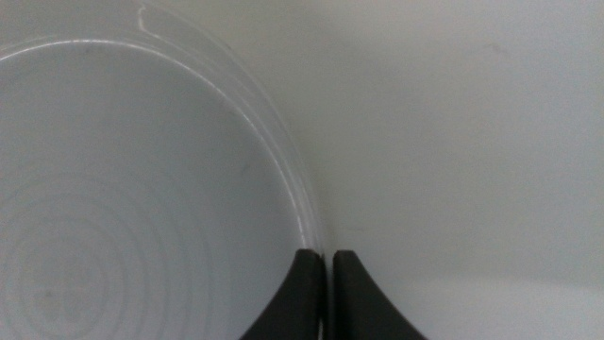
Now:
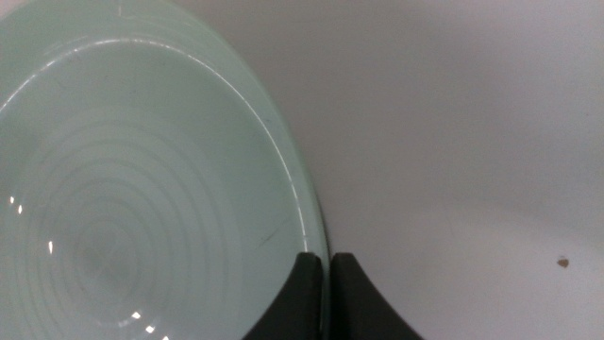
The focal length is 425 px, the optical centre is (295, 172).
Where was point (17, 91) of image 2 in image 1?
out of view
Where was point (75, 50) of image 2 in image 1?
out of view
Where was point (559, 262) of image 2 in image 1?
out of view
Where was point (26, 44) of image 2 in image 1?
out of view
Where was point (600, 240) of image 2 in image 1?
out of view
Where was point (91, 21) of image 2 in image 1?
out of view
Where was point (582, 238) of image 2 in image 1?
out of view
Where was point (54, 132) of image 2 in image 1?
out of view
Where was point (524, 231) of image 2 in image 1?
out of view
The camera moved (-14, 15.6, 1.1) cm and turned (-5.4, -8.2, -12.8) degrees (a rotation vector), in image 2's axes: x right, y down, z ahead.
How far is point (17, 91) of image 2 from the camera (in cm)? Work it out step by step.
In image 1: out of view, so can't triangulate
Estimated depth ≈ 19.4 cm
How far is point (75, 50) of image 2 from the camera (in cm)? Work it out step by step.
In image 1: out of view, so can't triangulate
Estimated depth ≈ 18.6 cm
